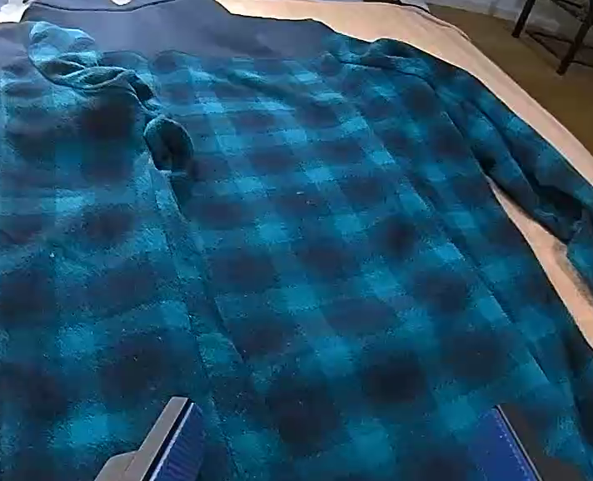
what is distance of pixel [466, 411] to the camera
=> approximately 26.1 centimetres
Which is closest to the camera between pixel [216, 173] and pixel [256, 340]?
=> pixel [256, 340]
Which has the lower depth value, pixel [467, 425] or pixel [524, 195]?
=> pixel [467, 425]
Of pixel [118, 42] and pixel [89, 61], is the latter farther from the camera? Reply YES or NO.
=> NO
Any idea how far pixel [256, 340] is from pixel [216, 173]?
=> approximately 14.4 centimetres
